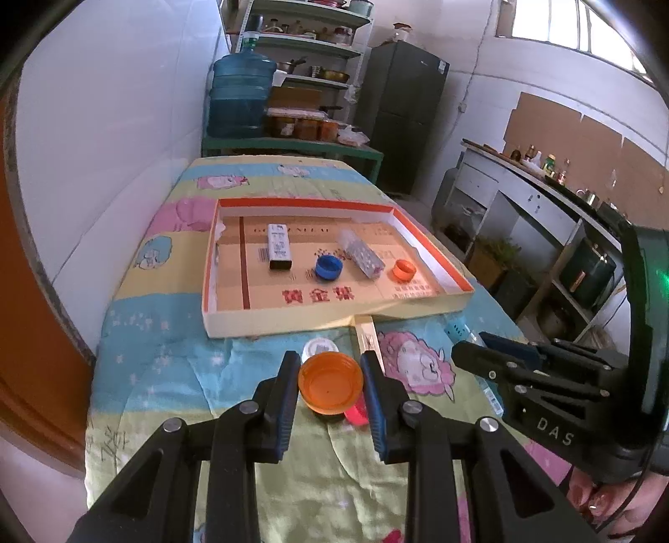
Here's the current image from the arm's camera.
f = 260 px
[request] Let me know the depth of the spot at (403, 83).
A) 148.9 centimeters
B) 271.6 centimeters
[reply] A) 148.9 centimeters
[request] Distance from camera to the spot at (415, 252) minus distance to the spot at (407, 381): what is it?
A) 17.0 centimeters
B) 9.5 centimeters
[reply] A) 17.0 centimeters
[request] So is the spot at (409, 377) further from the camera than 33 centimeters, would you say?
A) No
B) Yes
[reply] A) No
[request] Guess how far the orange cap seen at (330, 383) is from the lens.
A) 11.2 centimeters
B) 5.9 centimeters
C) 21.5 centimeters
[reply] A) 11.2 centimeters
